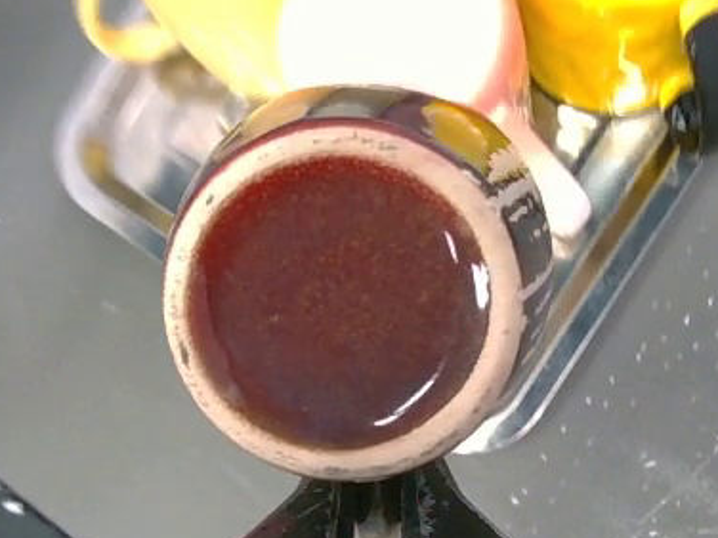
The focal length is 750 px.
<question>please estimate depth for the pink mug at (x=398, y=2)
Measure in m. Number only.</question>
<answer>0.240</answer>
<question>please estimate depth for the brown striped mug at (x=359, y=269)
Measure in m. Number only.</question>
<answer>0.086</answer>
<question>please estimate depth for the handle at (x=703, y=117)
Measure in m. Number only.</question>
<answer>0.255</answer>
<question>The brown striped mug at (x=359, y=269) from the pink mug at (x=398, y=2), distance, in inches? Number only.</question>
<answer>7.2</answer>
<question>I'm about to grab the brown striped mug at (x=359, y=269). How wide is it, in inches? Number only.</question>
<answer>1.8</answer>
